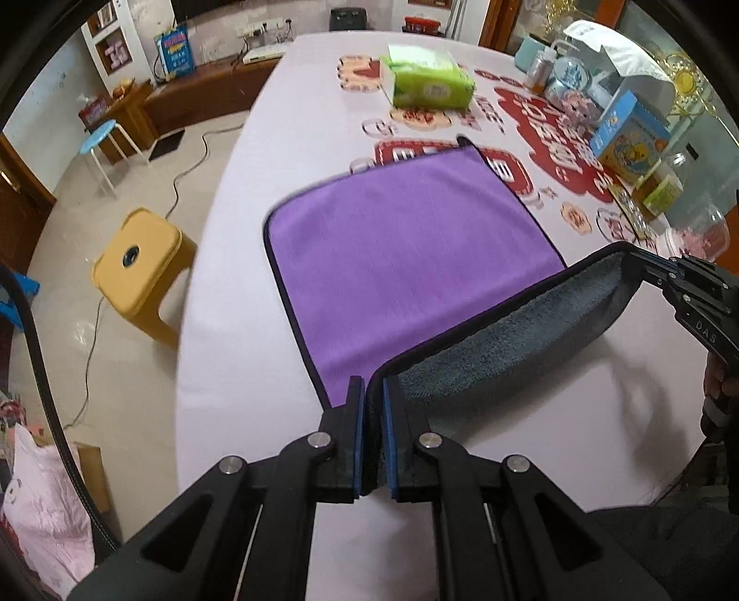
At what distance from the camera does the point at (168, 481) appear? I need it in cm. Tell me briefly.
Roughly 77.8 cm from the viewpoint.
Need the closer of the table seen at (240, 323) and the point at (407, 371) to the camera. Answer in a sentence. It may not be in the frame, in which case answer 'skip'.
The point at (407, 371) is the nearer one.
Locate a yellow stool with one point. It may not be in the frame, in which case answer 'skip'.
(138, 268)
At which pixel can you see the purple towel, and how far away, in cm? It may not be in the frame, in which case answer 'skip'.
(396, 249), 25.8 cm
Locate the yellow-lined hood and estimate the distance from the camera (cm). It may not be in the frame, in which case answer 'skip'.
skip
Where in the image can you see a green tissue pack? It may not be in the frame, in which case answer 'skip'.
(427, 78)
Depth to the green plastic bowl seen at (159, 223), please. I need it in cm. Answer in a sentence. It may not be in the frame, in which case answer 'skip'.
skip
